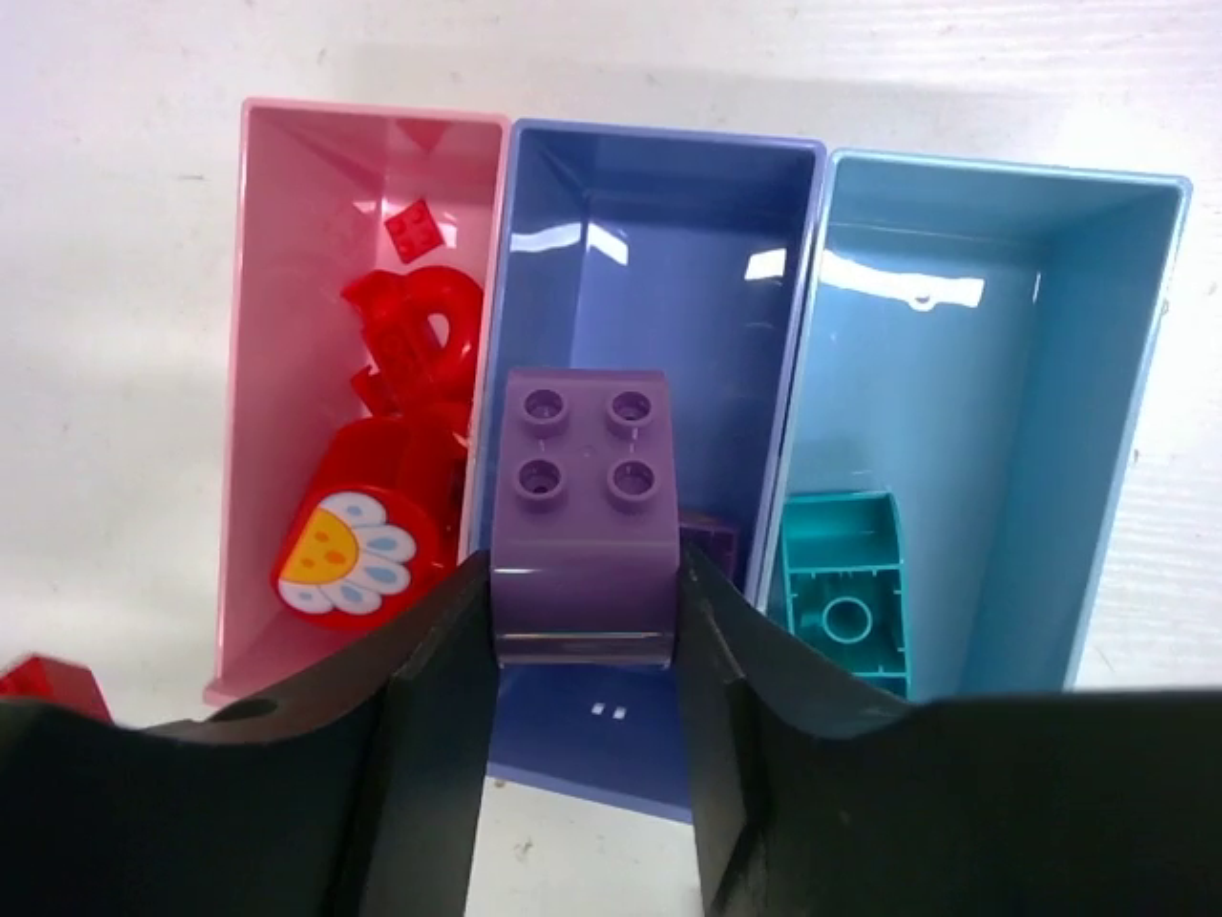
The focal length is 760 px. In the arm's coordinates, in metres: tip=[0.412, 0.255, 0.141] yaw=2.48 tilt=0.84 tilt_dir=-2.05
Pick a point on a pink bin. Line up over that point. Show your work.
Pink bin: at (329, 170)
Where the gripper would land: (588, 561)
Offset right in the picture ~ -0.095 m
Offset up in the picture ~ 0.105 m
Picture right, in the arm's axes = (cos(yaw), sin(yaw)) = (cos(2.48), sin(2.48)) = (-0.789, 0.614)
Picture up, in the arm's axes = (-sin(yaw), cos(yaw)) = (-0.614, -0.789)
Move = offset right * picture right + offset up * picture up = -0.095 * (-0.789, 0.614) + 0.105 * (-0.614, -0.789) = (0.010, -0.141) m
New position = tip + move = (0.412, 0.255) + (0.010, -0.141) = (0.422, 0.114) m
Length of the move = sqrt(0.010**2 + (-0.141)**2) = 0.141 m
Already lined up (within 0.02 m)? 0.141 >= 0.02, so no
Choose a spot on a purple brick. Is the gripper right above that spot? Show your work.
Purple brick: at (587, 507)
Where the gripper would land: (588, 561)
Offset right in the picture ~ 0.003 m
Offset up in the picture ~ 0.011 m
Picture right, in the arm's axes = (cos(yaw), sin(yaw)) = (cos(2.48), sin(2.48)) = (-0.789, 0.614)
Picture up, in the arm's axes = (-sin(yaw), cos(yaw)) = (-0.614, -0.789)
Move = offset right * picture right + offset up * picture up = 0.003 * (-0.789, 0.614) + 0.011 * (-0.614, -0.789) = (-0.009, -0.007) m
New position = tip + move = (0.412, 0.255) + (-0.009, -0.007) = (0.403, 0.248) m
Length of the move = sqrt((-0.009)**2 + (-0.007)**2) = 0.011 m
Lined up (within 0.02 m)? 0.011 < 0.02, so yes
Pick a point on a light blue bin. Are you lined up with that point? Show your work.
Light blue bin: at (986, 304)
Where the gripper would land: (588, 561)
Offset right in the picture ~ 0.100 m
Offset up in the picture ~ 0.061 m
Picture right, in the arm's axes = (cos(yaw), sin(yaw)) = (cos(2.48), sin(2.48)) = (-0.789, 0.614)
Picture up, in the arm's axes = (-sin(yaw), cos(yaw)) = (-0.614, -0.789)
Move = offset right * picture right + offset up * picture up = 0.100 * (-0.789, 0.614) + 0.061 * (-0.614, -0.789) = (-0.116, 0.013) m
New position = tip + move = (0.412, 0.255) + (-0.116, 0.013) = (0.296, 0.268) m
Length of the move = sqrt((-0.116)**2 + 0.013**2) = 0.117 m
Lined up (within 0.02 m)? 0.117 >= 0.02, so no
